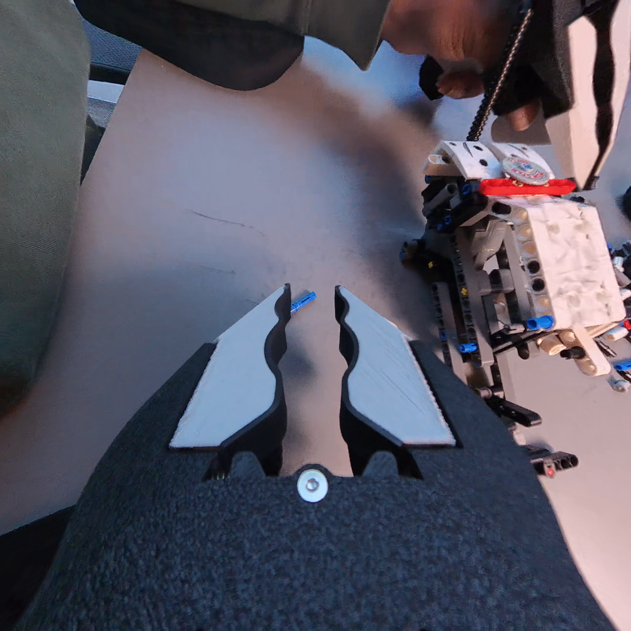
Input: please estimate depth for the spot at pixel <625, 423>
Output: Somewhere near 19 centimetres.
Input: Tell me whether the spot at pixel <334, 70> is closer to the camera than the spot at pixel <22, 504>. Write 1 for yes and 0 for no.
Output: 0
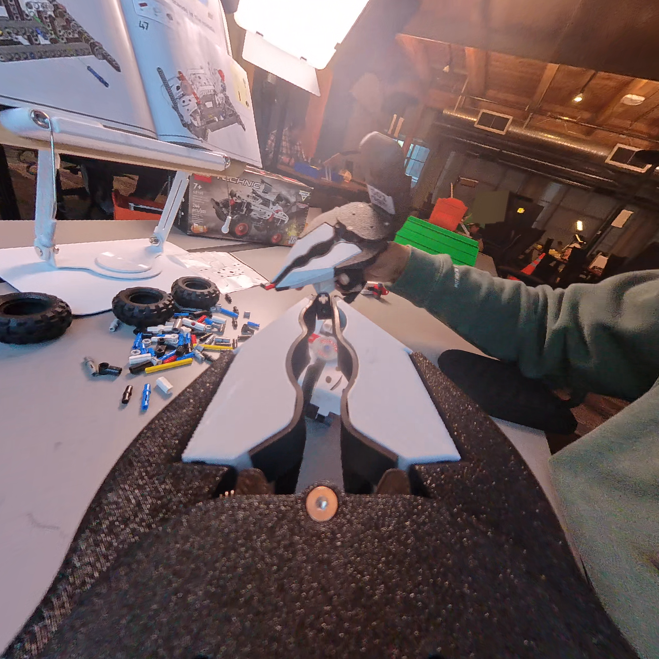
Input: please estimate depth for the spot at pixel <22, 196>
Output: Somewhere near 190 centimetres.
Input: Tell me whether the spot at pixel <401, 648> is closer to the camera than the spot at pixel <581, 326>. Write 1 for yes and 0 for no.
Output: 1
